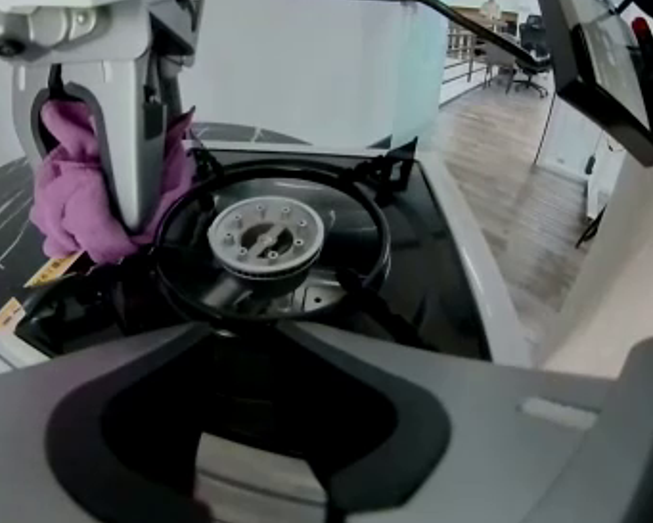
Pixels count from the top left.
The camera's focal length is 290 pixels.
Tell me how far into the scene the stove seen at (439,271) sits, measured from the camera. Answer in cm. About 15.5 cm.
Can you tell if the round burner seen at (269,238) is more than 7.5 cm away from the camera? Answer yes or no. Yes
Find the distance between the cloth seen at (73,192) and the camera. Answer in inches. That's 4.2 in.
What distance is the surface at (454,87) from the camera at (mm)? That's 3129 mm.
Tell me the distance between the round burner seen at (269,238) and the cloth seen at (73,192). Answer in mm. 115 mm
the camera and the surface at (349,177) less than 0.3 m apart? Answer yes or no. Yes
